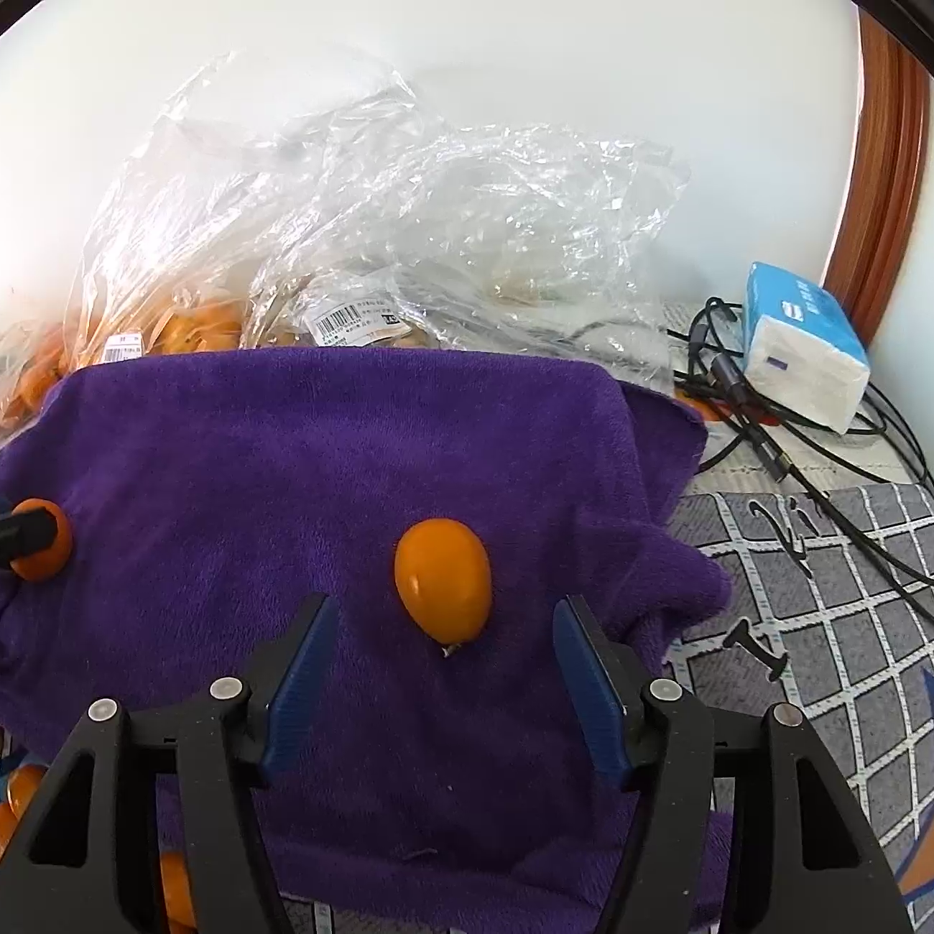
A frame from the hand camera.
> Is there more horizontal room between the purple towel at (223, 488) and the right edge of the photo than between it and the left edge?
yes
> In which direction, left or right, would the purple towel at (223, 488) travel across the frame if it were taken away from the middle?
left
